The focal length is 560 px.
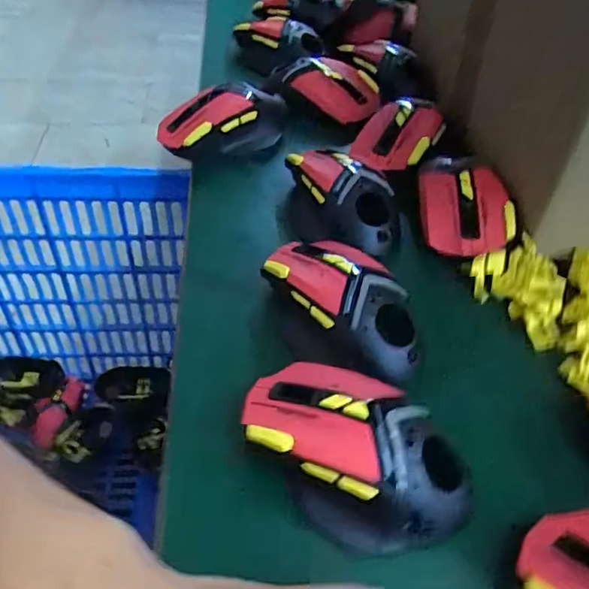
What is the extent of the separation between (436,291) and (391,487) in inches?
6.69

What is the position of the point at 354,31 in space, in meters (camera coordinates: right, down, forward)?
(0.066, -0.291, 0.618)

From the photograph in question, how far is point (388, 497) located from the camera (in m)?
0.253

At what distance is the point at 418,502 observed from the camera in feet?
0.828

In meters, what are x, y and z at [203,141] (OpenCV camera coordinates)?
(-0.075, -0.126, 0.460)

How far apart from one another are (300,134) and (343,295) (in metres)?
0.211

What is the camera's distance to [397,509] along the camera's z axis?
25.4 cm

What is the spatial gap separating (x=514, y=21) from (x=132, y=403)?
701mm

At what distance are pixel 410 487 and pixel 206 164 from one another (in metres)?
0.314

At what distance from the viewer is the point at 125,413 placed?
0.845 metres

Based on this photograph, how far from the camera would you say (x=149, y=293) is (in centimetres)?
78.6

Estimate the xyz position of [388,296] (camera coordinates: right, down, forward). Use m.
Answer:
(0.054, 0.001, 0.320)

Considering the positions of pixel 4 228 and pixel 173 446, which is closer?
pixel 173 446

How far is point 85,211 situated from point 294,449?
20.81 inches

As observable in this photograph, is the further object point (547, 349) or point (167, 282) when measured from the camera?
point (167, 282)

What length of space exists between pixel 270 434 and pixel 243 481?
0.045 metres

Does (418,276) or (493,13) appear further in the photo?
(493,13)

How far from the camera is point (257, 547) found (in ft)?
0.899

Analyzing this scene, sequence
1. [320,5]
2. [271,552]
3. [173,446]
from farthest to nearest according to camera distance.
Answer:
1. [320,5]
2. [173,446]
3. [271,552]

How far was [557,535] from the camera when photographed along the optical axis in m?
0.253

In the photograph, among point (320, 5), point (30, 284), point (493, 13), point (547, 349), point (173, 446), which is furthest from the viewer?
point (30, 284)

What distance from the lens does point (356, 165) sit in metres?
0.413

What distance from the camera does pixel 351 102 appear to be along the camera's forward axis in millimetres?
518
